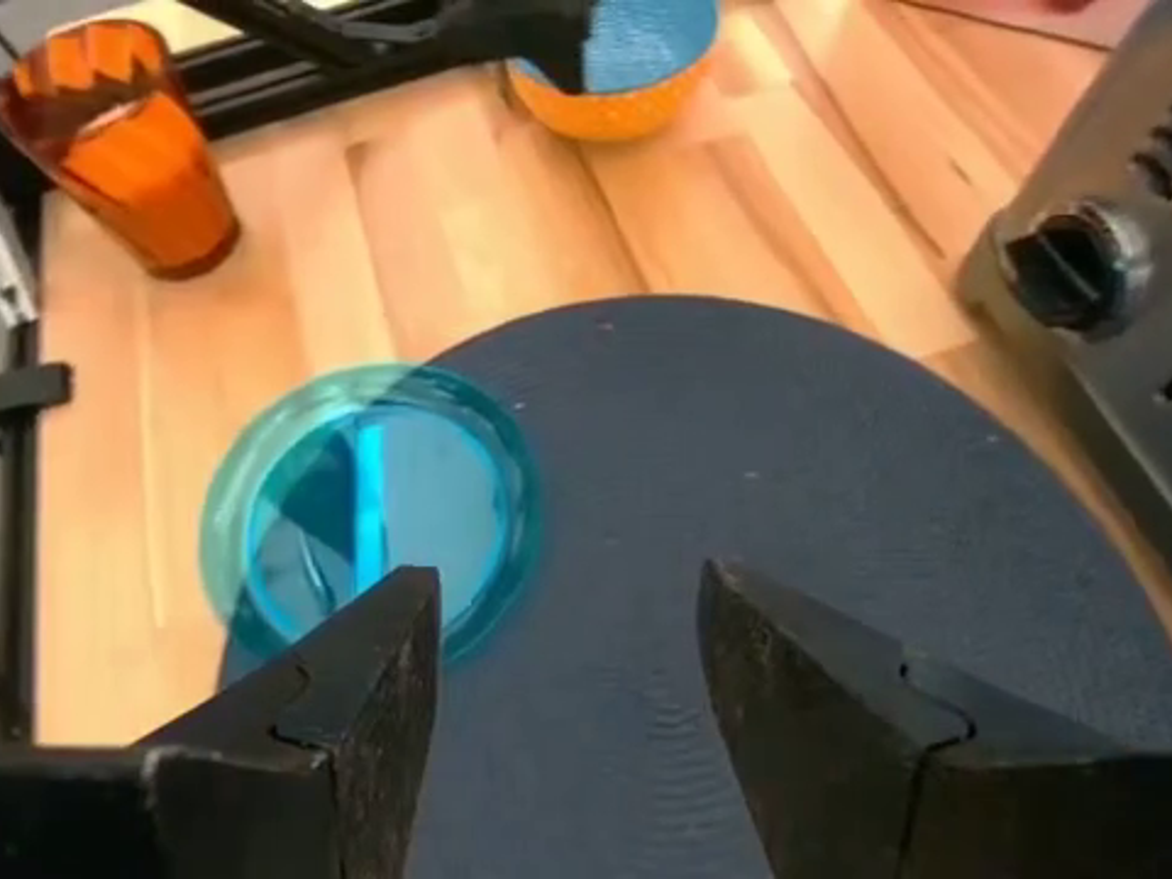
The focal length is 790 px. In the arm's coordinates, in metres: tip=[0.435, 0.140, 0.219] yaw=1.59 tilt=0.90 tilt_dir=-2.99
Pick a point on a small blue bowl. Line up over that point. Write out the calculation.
Small blue bowl: pixel (372, 479)
Going straight down, the gripper lands at: (624, 786)
Error right in the image ≈ -0.109 m
Error up in the image ≈ 0.136 m
Image right, in the arm's axes = (cos(yaw), sin(yaw)) = (cos(1.59), sin(1.59)) = (-0.019, 1.000)
Image up, in the arm's axes = (-sin(yaw), cos(yaw)) = (-1.000, -0.019)
Move = error right · image right + error up · image up = -0.109 · (-0.019, 1.000) + 0.136 · (-1.000, -0.019) = (-0.134, -0.112) m
Goal = tip + move = (0.435, 0.140) + (-0.134, -0.112) = (0.301, 0.028) m
Length of the move = √((-0.134)² + (-0.112)²) = 0.175 m
Lined up already (within 0.02 m)? 0.175 ≥ 0.02, so no
